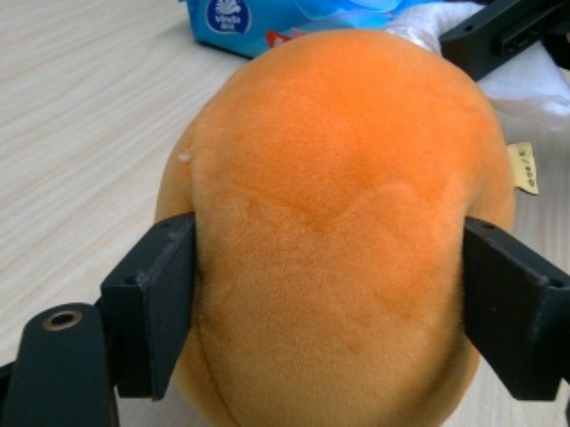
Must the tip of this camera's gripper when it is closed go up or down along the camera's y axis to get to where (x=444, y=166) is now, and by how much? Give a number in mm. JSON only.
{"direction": "up", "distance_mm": 18}

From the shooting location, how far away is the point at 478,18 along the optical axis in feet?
0.457

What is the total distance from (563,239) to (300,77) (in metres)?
0.218

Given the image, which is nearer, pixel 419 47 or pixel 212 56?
pixel 419 47

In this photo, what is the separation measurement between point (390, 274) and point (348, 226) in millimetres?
13

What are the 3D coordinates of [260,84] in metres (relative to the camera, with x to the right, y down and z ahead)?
(-0.006, -0.030, 0.090)

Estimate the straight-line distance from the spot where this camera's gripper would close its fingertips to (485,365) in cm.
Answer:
10.9

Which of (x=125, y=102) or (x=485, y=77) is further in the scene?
(x=125, y=102)

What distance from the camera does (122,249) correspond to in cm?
17.6

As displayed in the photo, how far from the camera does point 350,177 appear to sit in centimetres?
8.0

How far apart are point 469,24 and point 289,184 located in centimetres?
10.9

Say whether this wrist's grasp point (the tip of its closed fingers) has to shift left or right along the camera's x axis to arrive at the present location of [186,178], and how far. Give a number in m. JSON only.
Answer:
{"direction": "left", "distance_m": 0.034}

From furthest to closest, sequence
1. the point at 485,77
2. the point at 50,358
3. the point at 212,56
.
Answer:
the point at 212,56 → the point at 485,77 → the point at 50,358

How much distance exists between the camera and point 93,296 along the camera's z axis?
159mm

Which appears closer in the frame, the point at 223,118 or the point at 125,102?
the point at 223,118

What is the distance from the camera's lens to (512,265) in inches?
2.78

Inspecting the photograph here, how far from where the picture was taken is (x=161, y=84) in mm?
266

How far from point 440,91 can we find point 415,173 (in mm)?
24

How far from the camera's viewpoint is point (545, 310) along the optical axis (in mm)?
64

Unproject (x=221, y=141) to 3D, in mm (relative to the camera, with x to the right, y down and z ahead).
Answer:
(-14, -16, 87)

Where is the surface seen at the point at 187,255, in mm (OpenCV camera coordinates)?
(-21, 9, 83)

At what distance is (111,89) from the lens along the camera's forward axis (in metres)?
0.254

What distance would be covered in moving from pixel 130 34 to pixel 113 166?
0.154m

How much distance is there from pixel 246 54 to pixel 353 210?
255mm

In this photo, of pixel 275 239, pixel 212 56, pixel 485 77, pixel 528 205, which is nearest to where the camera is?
pixel 275 239

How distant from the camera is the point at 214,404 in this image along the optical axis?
8.6 centimetres

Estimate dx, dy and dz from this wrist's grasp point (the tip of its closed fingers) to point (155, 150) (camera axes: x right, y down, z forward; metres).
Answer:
(-0.084, -0.044, 0.109)
